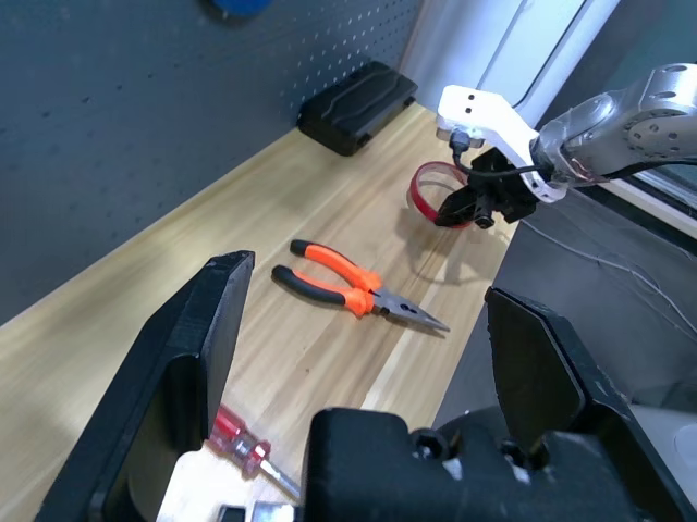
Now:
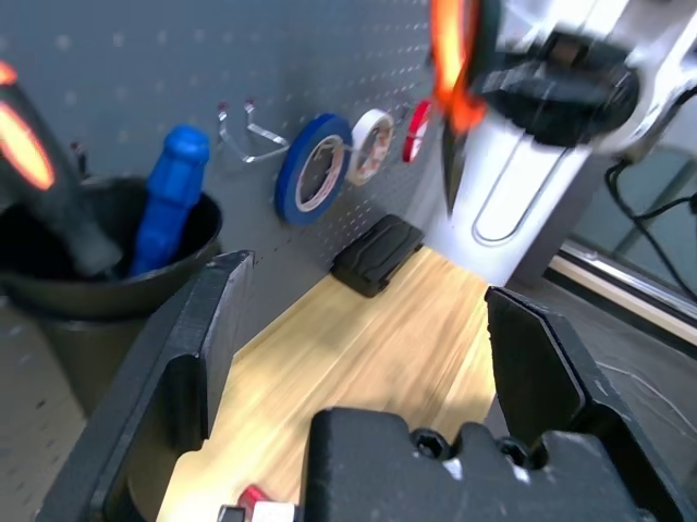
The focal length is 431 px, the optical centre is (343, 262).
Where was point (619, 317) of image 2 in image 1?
[623, 213]
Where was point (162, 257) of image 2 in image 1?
out of view
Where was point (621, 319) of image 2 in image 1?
[625, 215]
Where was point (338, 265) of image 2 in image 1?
[306, 116]
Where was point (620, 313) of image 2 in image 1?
[624, 210]
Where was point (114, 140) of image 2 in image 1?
out of view
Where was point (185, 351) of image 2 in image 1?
on the gripper
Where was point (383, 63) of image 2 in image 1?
out of view
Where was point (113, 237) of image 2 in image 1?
out of view
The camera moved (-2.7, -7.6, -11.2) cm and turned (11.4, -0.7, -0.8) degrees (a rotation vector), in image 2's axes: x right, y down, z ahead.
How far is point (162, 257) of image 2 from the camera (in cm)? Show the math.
In image 1: out of view, so can't triangulate
Depth by eye ~ 20.0 cm
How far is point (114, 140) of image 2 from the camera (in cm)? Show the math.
In image 1: out of view, so can't triangulate
Depth by eye ~ 23.0 cm
